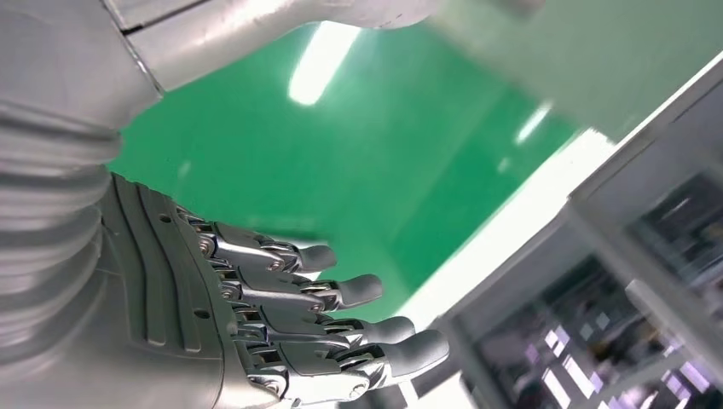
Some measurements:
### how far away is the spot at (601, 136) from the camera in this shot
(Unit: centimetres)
44.1

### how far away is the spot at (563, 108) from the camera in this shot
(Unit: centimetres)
37.3

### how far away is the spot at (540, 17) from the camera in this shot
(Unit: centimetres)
27.8

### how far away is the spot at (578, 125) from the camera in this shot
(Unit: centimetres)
40.9

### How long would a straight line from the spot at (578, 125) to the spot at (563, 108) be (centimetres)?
5.4

